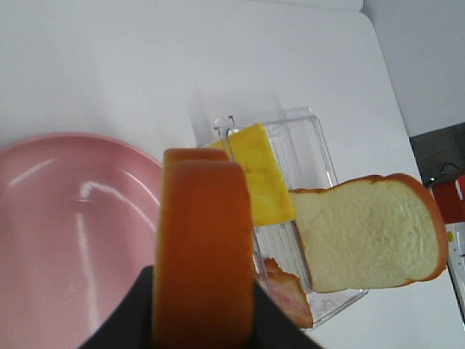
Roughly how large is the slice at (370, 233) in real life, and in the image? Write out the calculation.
Actual size ≈ 13.0 cm
Endpoints: (303, 247), (441, 219)
Size in pixels = √((441 - 303)² + (247 - 219)²) = 141 px
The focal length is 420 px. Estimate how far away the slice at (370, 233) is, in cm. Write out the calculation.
Depth = focal length × actual size / size in pixels = 420 × 13.0 / 141 = 38.7 cm
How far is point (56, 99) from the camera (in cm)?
32.2
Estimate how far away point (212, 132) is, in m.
0.41
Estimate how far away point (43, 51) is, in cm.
32.4
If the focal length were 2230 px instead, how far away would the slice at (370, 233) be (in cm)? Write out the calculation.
Depth = focal length × actual size / size in pixels = 2230 × 13.0 / 141 = 205.6 cm
